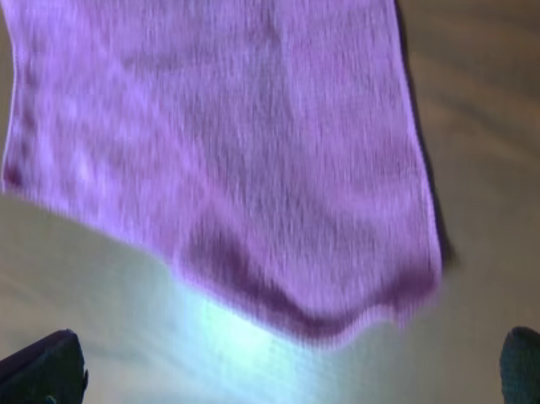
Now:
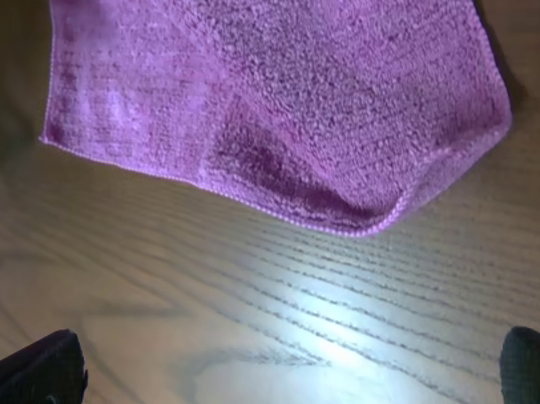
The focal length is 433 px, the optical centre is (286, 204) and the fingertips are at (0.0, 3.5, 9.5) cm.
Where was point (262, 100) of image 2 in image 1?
[239, 215]
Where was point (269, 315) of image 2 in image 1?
[221, 374]
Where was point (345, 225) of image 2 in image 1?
[298, 329]
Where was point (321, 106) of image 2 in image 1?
[291, 239]
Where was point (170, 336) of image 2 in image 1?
[127, 376]
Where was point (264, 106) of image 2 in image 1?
[239, 220]
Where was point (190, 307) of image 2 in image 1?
[148, 355]
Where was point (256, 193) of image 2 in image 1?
[225, 287]
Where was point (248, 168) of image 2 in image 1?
[220, 267]
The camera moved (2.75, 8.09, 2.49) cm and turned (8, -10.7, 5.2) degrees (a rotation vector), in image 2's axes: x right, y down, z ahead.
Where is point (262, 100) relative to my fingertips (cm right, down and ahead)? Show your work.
Match in image 1: (239, 215)
Lens distortion: small
Corrected for the turn = (239, 215) rotated by (-8, 10.7, -5.2) degrees = (324, 277)
Shift in y = 277 − 100 = 177 px
Pixels from centre = 277 − 204 = 73 px
Depth = (focal length × move down − pixels from centre × move ahead) / shift = (433 × 8.09 − 73 × 2.49) / 177 = (3502.97 − 181.77) / 177 = 3321.2 / 177 = 18.8 cm
Right of the camera = (x − centre x) × depth / focal length = (262 − 286) × 18.8 / 433 = -1.0 cm
Down from the camera = (y − centre y) × depth / focal length = (100 − 204) × 18.8 / 433 = -4.5 cm
Offset = (right, down, depth) − fingertips = (-1.0, -4.5, 18.8) − (0.0, 3.5, 9.5) = (-1.0, -8.0, 9.3) cm
If I closed now, would that point be between the fingertips? no
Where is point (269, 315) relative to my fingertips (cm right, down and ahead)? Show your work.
Match in image 1: (221, 374)
Lens distortion: small
Corrected for the turn = (221, 374) rotated by (-8, 10.7, -5.2) degrees = (320, 449)
Shift in y = 449 − 315 = 134 px
Pixels from centre = 449 − 204 = 245 px
Depth = (focal length × move down − pixels from centre × move ahead) / shift = (433 × 8.09 − 245 × 2.49) / 134 = (3502.97 − 610.05) / 134 = 2892.92 / 134 = 21.6 cm
Right of the camera = (x − centre x) × depth / focal length = (269 − 286) × 21.6 / 433 = -0.8 cm
Down from the camera = (y − centre y) × depth / focal length = (315 − 204) × 21.6 / 433 = 5.5 cm
Offset = (right, down, depth) − fingertips = (-0.8, 5.5, 21.6) − (0.0, 3.5, 9.5) = (-0.8, 2.0, 12.1) cm
If I closed now, would that point be between the fingertips? no
